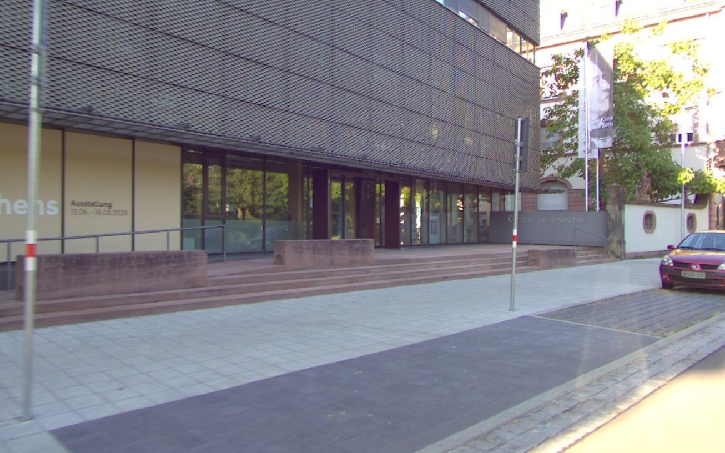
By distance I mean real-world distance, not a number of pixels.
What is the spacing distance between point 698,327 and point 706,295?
4494 mm

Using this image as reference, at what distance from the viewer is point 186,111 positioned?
39.4 feet

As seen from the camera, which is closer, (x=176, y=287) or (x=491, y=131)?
(x=176, y=287)

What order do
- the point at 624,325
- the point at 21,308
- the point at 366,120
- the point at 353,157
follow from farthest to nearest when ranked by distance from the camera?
the point at 366,120 → the point at 353,157 → the point at 624,325 → the point at 21,308

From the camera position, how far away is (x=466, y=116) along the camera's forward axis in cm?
2377

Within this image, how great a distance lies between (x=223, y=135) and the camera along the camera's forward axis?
11.3 m

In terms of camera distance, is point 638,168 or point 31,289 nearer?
point 31,289

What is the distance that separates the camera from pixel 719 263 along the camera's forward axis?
43.5 feet

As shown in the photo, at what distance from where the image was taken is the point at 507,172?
2745cm

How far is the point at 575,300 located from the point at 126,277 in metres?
8.18

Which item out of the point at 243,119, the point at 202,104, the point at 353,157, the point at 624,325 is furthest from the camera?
the point at 353,157

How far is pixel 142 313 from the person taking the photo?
8.11 metres

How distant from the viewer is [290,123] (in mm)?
14790

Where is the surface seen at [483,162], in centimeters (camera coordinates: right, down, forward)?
(523, -273, 2515)

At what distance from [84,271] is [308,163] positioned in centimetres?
928

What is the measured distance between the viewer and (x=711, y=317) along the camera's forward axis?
31.4 ft

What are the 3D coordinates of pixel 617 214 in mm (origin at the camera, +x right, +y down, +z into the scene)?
(10400, -476, 24247)

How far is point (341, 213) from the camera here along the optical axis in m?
18.6

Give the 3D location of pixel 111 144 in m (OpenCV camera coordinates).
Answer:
(-5.43, -1.72, 11.38)

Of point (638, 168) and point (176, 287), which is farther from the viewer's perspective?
point (638, 168)

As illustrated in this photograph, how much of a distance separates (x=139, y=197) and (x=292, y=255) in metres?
3.70

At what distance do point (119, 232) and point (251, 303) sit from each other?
11.1 feet

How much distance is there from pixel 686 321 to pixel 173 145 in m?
10.6
